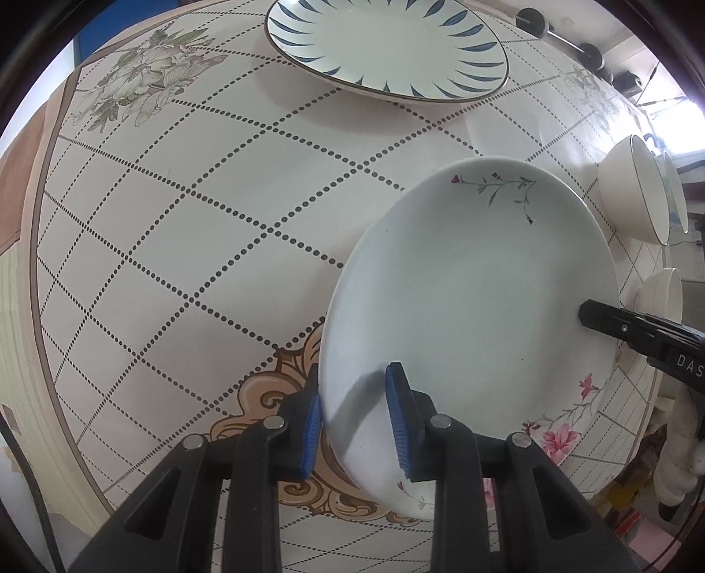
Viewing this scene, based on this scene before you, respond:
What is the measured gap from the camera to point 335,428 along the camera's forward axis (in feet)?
0.342

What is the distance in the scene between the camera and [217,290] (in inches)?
5.40

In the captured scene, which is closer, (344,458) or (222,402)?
(344,458)

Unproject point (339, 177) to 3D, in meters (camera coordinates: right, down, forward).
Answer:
(-0.008, -0.068, 0.140)

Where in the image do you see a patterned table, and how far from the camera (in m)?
(185, 247), 0.133 m

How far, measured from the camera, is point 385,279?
12.4cm

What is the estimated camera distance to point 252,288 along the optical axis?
0.139 metres

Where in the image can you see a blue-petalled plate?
[387, 44]

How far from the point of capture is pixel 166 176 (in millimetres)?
127

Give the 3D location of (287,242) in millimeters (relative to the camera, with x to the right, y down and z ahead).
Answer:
(-35, -31, 140)

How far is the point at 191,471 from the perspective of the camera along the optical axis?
2.07 inches

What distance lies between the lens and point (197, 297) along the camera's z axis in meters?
0.136

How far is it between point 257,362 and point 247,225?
3.00 inches

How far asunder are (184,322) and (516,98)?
0.297 m

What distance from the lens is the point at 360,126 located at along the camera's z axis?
138 millimetres

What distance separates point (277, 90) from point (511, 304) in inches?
8.02

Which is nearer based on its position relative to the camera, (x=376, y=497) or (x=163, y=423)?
(x=376, y=497)

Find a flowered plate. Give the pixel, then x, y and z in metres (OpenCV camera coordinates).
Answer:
(476, 309), at (0.072, 0.005, 0.149)

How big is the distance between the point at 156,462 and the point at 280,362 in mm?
144

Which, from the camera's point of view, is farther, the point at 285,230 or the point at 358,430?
the point at 285,230
